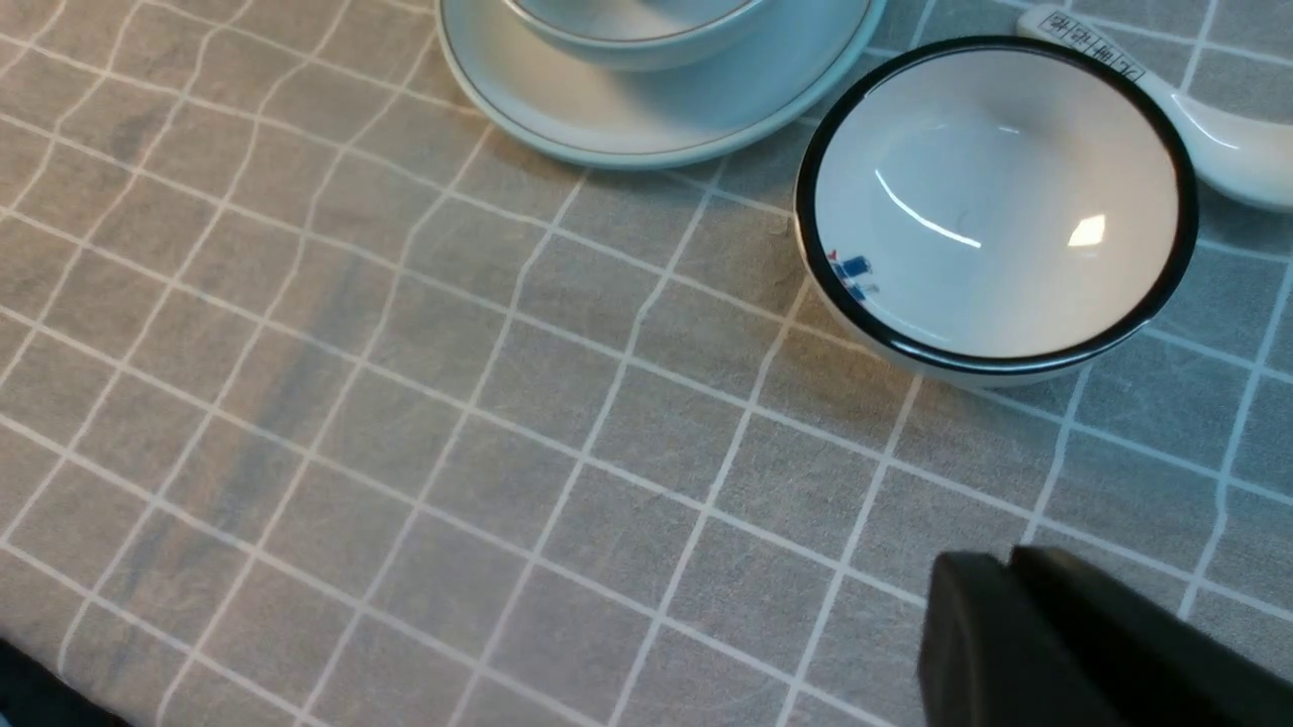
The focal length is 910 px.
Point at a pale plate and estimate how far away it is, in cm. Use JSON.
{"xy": [617, 119], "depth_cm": 35.3}
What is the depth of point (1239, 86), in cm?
32.9
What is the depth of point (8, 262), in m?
0.398
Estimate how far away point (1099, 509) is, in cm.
29.2
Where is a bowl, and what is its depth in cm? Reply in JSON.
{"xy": [998, 205], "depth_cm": 30.2}
